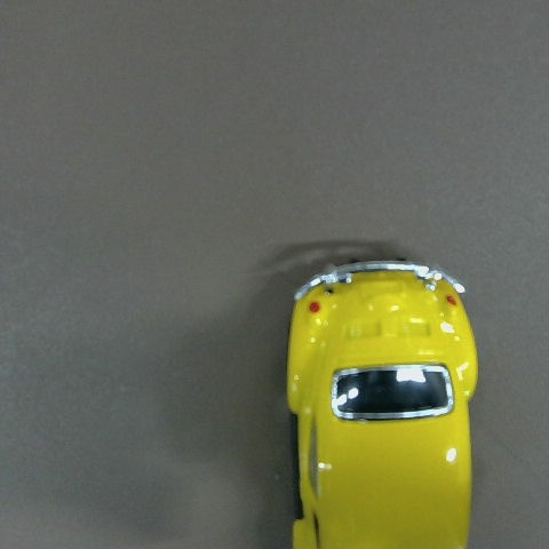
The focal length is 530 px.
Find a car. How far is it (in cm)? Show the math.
Position in the image: (382, 363)
Opposite edges: (288, 404), (468, 404)
Size in the image = 468 − 288 = 180 px
Actual size ≈ 4.2 cm
Depth = focal length × actual size ÷ size in the image = 530 × 4.2 ÷ 180 = 12.4 cm
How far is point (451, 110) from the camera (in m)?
0.131
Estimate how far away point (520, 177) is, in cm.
13.7
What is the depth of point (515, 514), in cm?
16.8
